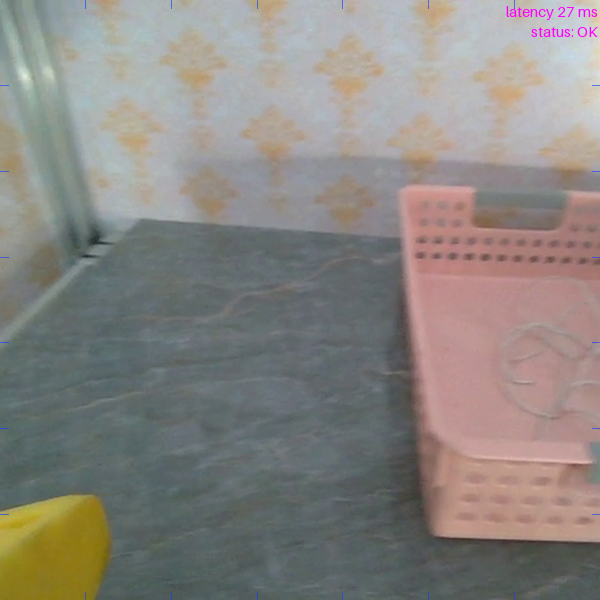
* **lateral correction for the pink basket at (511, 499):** right
